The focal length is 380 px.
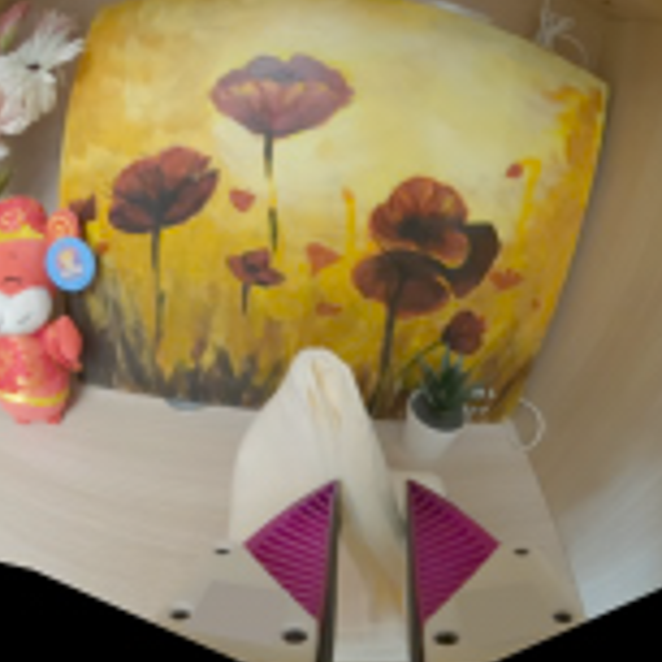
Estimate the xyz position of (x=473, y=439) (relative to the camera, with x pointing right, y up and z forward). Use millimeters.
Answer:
(153, -118, 380)

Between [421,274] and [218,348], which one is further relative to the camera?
[218,348]

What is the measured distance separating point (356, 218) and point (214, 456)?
243 mm

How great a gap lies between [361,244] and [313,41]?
0.172 metres

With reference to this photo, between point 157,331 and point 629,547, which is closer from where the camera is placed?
point 629,547

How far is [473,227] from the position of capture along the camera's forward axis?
293 millimetres

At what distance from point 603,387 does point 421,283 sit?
18.9 centimetres

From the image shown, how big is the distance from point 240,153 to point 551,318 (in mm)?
338

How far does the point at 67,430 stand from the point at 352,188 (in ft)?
1.179

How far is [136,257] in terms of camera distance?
0.294m

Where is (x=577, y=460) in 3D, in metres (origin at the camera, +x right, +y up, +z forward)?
(0.227, -0.122, 0.283)

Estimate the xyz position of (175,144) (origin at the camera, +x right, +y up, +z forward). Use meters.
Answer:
(-0.127, 0.146, 0.255)

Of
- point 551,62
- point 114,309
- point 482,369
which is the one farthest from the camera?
point 482,369

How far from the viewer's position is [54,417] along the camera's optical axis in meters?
0.302

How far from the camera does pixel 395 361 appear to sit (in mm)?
350

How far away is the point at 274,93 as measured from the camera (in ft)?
0.793

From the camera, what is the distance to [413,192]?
0.918 ft

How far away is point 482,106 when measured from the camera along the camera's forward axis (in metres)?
0.244

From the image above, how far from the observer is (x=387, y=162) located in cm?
26.9

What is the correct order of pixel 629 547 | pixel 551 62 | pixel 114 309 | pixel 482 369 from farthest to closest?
pixel 482 369
pixel 114 309
pixel 551 62
pixel 629 547

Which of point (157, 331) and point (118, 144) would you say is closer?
point (118, 144)

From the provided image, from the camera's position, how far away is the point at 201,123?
249mm

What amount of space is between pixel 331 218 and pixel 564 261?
223mm
